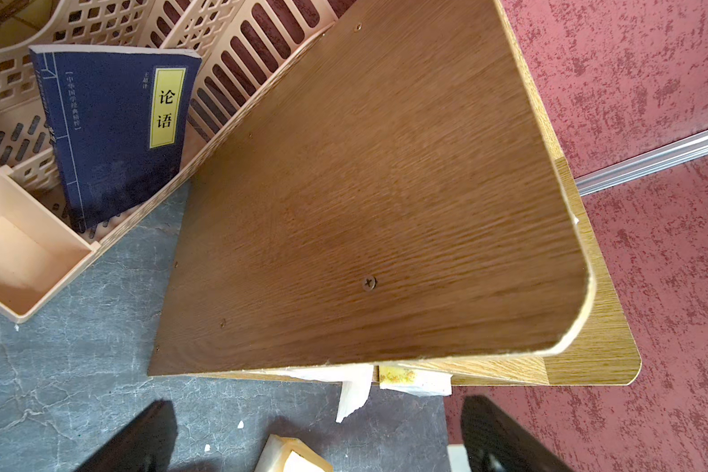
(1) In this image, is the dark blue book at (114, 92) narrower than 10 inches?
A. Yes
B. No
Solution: A
